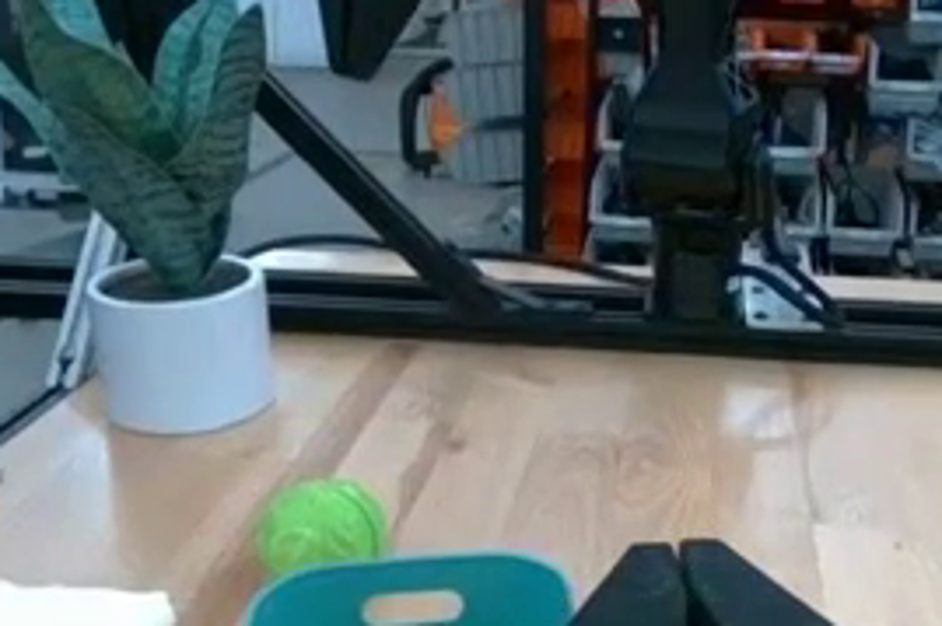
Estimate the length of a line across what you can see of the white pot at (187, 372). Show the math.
Physical size ≈ 9.0 cm
Opposite edges: (96, 352), (267, 340)
Size in pixels = √((267 - 96)² + (352 - 340)²) = 171 px
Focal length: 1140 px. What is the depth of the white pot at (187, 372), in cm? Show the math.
Distance from the camera = focal length × physical size / size in pixels = 1140 × 9.0 / 171 = 60.0 cm
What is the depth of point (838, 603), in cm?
47.7
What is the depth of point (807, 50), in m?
2.295
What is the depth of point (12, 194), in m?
3.514
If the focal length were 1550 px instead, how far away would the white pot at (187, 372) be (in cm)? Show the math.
Distance from the camera = focal length × physical size / size in pixels = 1550 × 9.0 / 171 = 81.6 cm
